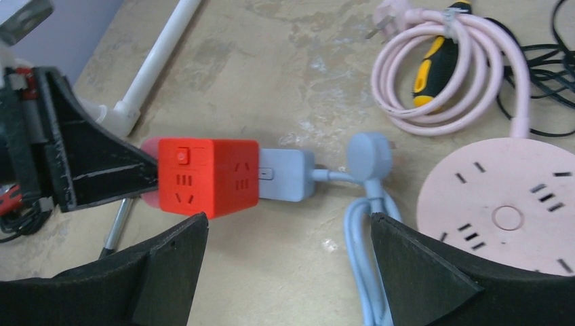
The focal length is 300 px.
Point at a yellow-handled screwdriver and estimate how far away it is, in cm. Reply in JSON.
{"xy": [436, 70], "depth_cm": 22.2}
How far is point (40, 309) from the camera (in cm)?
5.0
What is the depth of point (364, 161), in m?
0.21
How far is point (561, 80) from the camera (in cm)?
19.3
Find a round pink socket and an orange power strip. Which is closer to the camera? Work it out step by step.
Round pink socket: at (150, 145), depth ≈ 25.5 cm
Orange power strip: at (206, 166), depth ≈ 21.0 cm
Compare the depths: 21.0 < 25.5
Answer: orange power strip
